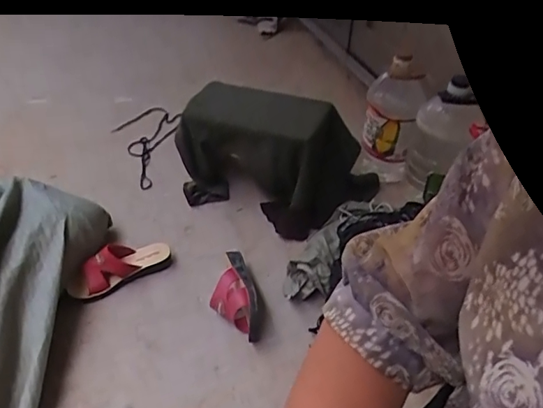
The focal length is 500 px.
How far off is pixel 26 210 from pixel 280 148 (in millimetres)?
605

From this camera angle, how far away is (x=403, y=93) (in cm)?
127.4

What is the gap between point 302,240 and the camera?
1.257 meters

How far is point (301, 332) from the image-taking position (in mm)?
1006

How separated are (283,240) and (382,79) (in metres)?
0.487

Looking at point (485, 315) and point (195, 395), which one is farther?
point (195, 395)

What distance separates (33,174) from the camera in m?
2.320

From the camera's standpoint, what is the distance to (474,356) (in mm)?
252

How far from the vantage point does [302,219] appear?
4.209ft

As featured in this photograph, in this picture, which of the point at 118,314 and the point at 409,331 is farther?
the point at 118,314

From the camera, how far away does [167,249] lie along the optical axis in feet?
3.976

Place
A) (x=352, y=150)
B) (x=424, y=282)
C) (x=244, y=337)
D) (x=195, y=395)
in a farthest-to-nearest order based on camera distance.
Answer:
1. (x=352, y=150)
2. (x=244, y=337)
3. (x=195, y=395)
4. (x=424, y=282)

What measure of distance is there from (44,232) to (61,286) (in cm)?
12.5

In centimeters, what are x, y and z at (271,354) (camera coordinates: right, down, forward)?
(0.1, 29.3, 97.3)

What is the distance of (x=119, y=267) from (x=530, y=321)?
1.028m

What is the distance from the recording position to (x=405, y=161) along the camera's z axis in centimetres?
133.4

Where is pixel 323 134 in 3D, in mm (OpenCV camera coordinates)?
(129, -172, 1238)

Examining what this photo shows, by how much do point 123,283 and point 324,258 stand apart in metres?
0.463

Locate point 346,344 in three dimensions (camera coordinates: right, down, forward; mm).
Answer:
(50, 95, 336)

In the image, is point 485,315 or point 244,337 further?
point 244,337

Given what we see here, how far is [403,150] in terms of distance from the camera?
4.356 ft

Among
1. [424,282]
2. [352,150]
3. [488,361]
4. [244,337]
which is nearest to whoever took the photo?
[488,361]

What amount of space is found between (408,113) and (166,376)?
86.2 cm
